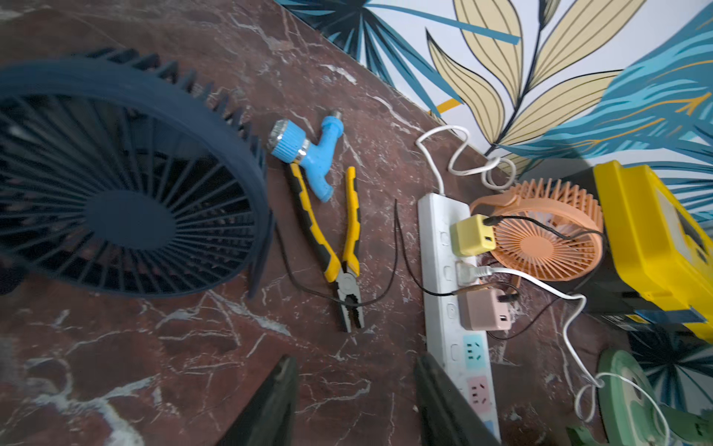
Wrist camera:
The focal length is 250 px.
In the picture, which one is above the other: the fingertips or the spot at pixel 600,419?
the fingertips
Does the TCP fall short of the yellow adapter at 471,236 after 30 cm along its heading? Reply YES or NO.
NO
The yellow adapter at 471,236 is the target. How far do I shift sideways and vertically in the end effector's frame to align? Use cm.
14.3 right, then 6.5 down
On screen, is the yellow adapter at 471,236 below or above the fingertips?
above
